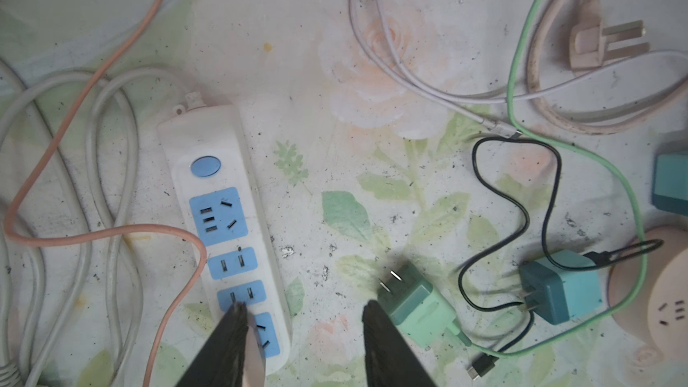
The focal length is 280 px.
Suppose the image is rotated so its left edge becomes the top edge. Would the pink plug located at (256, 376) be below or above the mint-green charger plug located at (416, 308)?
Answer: above
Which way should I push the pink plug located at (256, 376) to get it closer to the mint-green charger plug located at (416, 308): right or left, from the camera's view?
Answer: right
